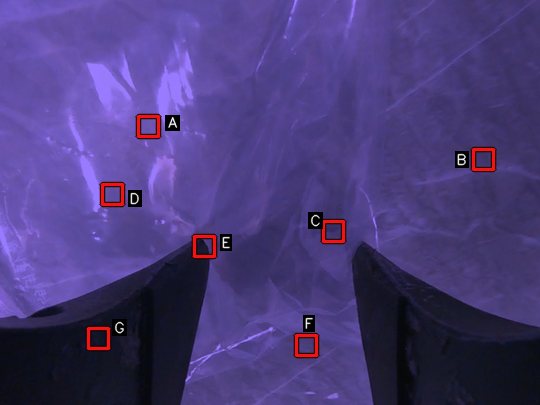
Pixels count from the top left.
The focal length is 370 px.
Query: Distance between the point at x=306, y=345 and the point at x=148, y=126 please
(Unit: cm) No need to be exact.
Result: 13 centimetres.
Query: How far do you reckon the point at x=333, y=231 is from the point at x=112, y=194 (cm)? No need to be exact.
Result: 10 centimetres.
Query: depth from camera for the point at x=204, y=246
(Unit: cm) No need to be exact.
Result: 15 centimetres.
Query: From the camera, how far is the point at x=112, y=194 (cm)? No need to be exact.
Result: 16 centimetres.
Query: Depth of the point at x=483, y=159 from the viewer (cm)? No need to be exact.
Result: 15 centimetres.
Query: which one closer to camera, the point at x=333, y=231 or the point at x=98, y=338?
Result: The point at x=98, y=338.
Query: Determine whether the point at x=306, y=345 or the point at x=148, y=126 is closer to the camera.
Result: The point at x=148, y=126.
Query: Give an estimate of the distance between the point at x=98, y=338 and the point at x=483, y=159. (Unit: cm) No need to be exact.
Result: 15 centimetres.
